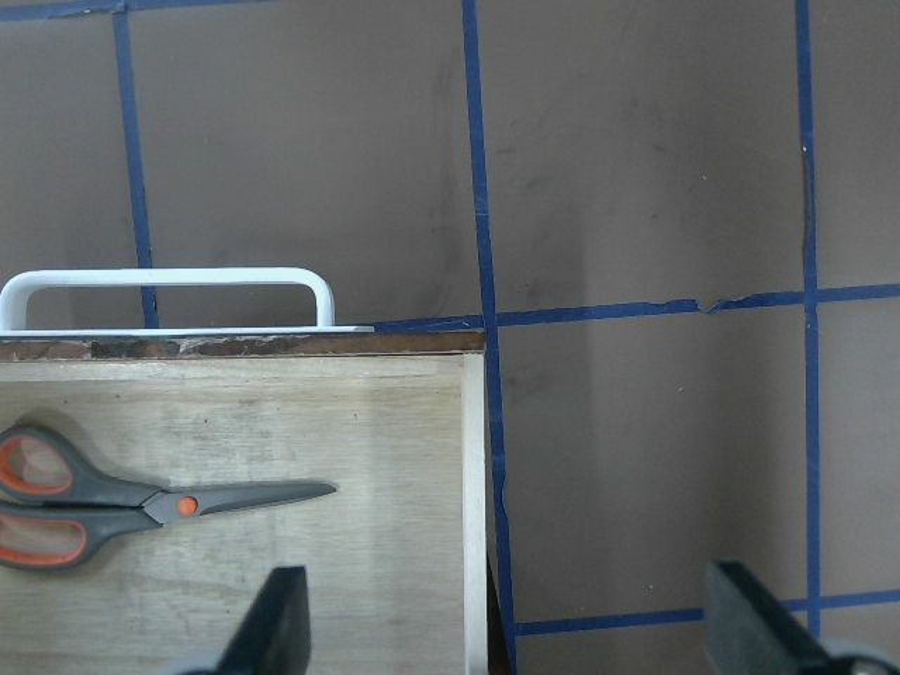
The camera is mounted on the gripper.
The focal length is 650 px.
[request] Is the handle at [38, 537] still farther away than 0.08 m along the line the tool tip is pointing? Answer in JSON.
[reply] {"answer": true}
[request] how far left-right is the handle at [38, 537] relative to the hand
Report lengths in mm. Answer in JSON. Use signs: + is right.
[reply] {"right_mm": -239}
